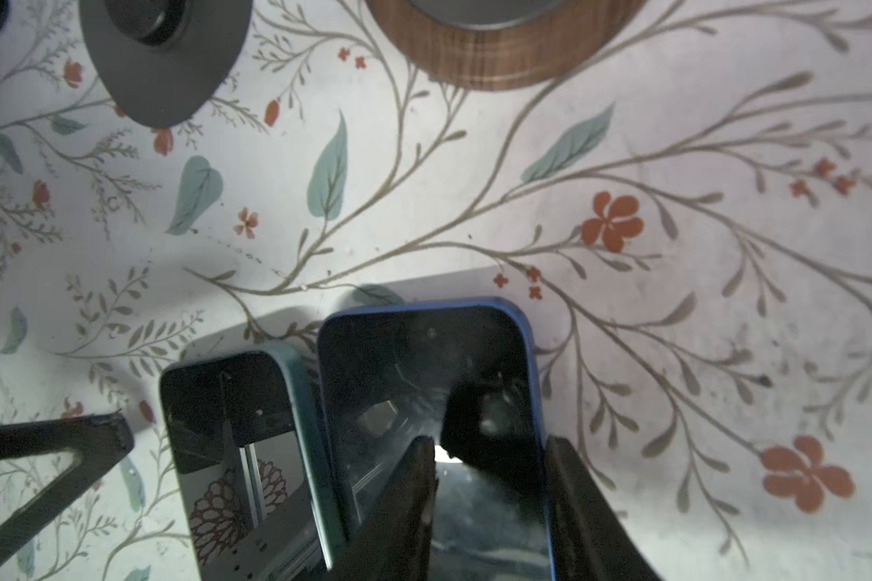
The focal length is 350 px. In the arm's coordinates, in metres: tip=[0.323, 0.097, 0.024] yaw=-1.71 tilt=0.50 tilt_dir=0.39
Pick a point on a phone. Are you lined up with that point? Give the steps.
Phone: at (425, 368)
Going straight down, the gripper lands at: (498, 445)
Gap right in the image ~ -0.022 m
Gap up in the image ~ 0.019 m
Image right, in the arm's axes = (cos(yaw), sin(yaw)) = (cos(-1.71), sin(-1.71)) = (-0.139, -0.990)
Image up, in the arm's axes = (-sin(yaw), cos(yaw)) = (0.990, -0.139)
Move = gap right * image right + gap up * image up = -0.022 * (-0.139, -0.990) + 0.019 * (0.990, -0.139) = (0.022, 0.019) m
Target = tip + move = (0.323, 0.097) + (0.022, 0.019) = (0.345, 0.116) m
Length of the move = sqrt(0.022**2 + 0.019**2) = 0.029 m
Lined up (within 0.02 m)? 0.029 >= 0.02, so no
